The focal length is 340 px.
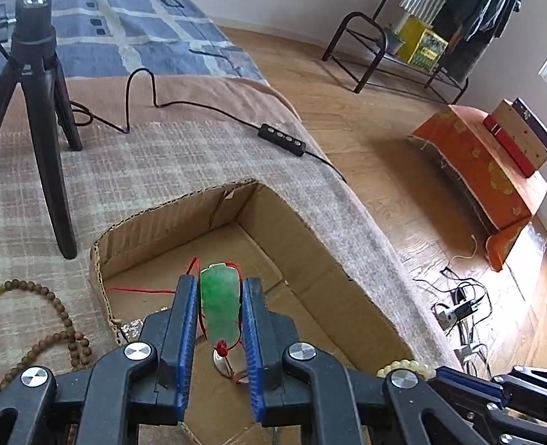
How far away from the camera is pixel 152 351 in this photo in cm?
7.6

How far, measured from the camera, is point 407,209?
1.197 metres

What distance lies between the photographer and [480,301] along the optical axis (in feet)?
2.930

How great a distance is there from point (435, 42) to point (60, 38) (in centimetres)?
213.2

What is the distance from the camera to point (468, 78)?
240.8 cm

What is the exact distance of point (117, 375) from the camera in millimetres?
66

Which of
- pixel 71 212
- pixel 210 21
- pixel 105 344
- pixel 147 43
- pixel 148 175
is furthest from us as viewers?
pixel 210 21

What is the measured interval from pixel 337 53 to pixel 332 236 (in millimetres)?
1968

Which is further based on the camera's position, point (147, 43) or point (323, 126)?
point (323, 126)

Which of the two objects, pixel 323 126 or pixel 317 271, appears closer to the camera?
pixel 317 271

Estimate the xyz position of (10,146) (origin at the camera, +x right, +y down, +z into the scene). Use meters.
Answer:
(-0.269, -0.076, 0.264)

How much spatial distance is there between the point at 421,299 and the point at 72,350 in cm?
39.8

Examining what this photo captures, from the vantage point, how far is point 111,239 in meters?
0.212

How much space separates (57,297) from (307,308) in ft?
0.720

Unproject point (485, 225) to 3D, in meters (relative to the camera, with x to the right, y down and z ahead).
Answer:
(1.056, 0.031, 1.425)

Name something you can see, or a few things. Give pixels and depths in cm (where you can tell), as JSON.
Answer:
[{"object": "brown bead necklace", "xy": [36, 343]}, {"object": "open cardboard box", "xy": [162, 233], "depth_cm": 25.8}, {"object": "black tripod", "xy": [36, 97], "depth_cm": 16.8}, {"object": "green jade pendant", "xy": [223, 307], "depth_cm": 11.7}]

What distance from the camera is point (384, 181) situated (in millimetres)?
1234

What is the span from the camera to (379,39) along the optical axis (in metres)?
1.686
